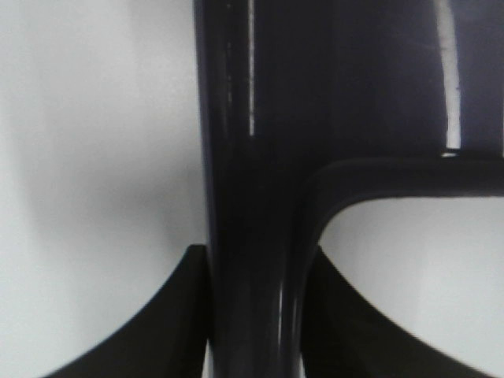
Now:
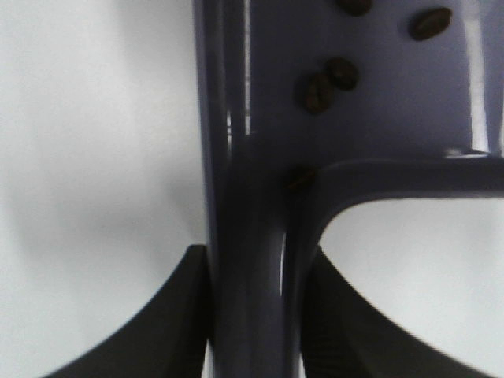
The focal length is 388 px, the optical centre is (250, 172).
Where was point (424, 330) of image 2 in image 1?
out of view
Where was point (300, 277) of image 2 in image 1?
on the gripper
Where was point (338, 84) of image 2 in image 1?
moved
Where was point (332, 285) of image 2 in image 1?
on the gripper
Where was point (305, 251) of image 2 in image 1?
on the gripper
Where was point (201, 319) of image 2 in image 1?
on the gripper
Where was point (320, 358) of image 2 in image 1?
on the gripper
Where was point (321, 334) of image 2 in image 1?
on the gripper
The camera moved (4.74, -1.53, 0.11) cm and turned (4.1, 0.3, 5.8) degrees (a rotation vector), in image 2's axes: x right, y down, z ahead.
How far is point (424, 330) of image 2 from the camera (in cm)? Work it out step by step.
Match in image 1: out of view, so can't triangulate
Estimated depth ≈ 16.2 cm
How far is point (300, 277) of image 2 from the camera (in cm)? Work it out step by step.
Match in image 1: it moves with the camera, so can't triangulate
Estimated depth ≈ 10.7 cm
